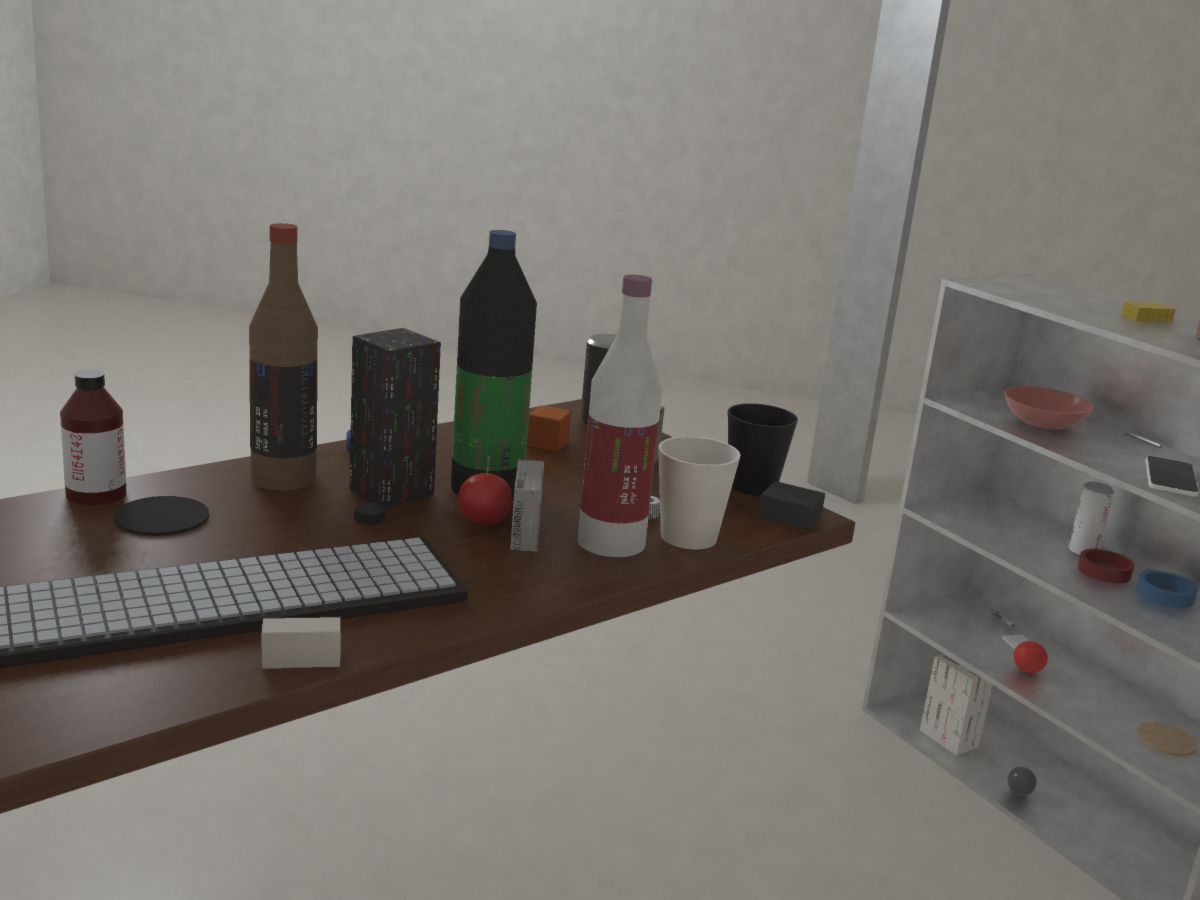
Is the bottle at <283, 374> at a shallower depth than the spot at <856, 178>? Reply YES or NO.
YES.
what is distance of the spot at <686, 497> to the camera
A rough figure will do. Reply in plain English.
Depth: 1.4 meters.
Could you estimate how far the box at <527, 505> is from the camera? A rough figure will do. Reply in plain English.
Maybe 1.3 meters.
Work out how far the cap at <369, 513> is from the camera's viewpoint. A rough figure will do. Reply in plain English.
Estimated at 1.4 meters.
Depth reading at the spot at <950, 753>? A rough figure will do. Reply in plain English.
I'd say 2.5 meters.
